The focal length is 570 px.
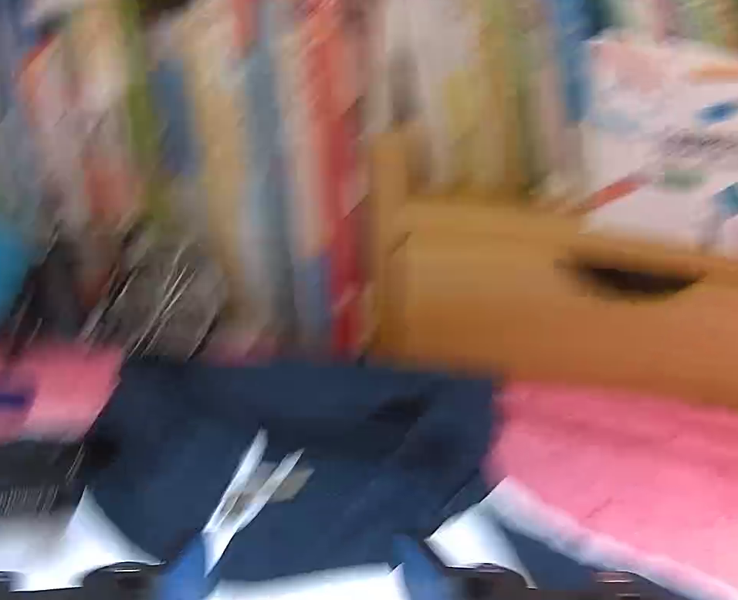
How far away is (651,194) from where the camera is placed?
225mm

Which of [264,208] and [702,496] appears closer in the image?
[702,496]

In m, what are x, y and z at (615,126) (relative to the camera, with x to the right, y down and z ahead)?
(0.102, -0.075, 0.222)

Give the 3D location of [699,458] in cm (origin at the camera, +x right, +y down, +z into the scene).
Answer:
(12.8, 5.4, 19.3)

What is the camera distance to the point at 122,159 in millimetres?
311

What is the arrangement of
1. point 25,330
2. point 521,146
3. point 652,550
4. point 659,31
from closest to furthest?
point 652,550 → point 659,31 → point 521,146 → point 25,330

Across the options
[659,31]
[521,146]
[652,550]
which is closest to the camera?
[652,550]

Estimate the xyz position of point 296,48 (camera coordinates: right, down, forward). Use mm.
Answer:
(-31, -119, 255)

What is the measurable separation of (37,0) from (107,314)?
196 mm

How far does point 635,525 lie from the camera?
0.535 feet

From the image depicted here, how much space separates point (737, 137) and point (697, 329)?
87 millimetres

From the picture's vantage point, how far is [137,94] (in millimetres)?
293

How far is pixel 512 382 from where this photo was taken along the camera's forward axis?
9.99 inches

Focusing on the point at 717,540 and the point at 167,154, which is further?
the point at 167,154

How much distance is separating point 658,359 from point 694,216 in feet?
0.22

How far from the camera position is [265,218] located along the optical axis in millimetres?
295

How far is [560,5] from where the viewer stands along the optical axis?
22.0cm

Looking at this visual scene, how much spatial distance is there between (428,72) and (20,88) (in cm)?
23.1

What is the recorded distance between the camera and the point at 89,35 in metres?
0.28

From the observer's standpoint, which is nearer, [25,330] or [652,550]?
[652,550]

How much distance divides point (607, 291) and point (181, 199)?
0.22 m

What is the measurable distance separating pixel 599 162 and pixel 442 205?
70 mm

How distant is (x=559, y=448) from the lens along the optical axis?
8.00 inches
